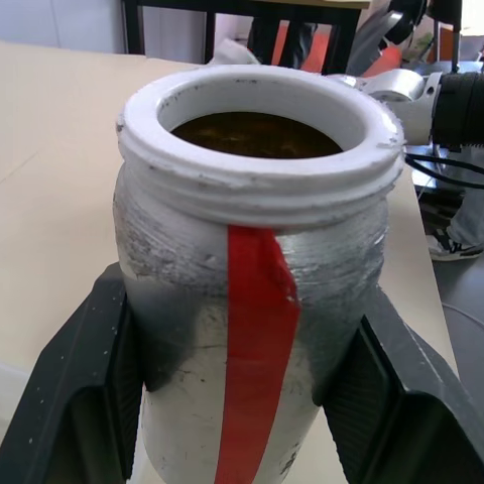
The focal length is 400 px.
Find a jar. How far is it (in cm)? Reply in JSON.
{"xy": [204, 216], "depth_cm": 5.4}
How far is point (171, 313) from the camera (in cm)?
6.1
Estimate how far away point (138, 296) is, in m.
0.07
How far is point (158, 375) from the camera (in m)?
0.07
